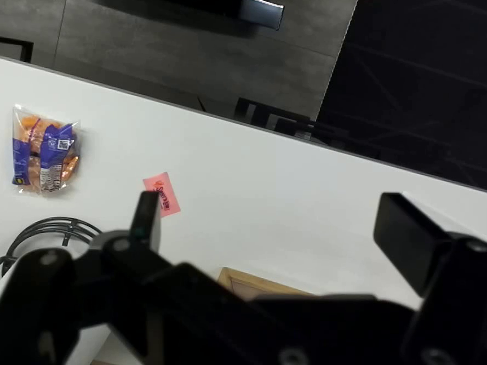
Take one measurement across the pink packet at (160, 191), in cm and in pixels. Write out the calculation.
Physical size ≈ 6.0 cm
Opposite edges: (155, 176), (168, 215)
Apparent size = √((168 − 155)² + (215 − 176)²) = 41 px
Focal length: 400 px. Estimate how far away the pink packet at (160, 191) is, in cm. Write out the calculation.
Depth = focal length × physical size ÷ apparent size = 400 × 6.0 ÷ 41 = 58.5 cm
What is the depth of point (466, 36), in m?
1.302
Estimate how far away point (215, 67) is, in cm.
134.5
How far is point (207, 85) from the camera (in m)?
1.358
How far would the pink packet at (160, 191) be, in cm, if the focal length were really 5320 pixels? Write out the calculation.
Depth = focal length × physical size ÷ apparent size = 5320 × 6.0 ÷ 41 = 778.5 cm
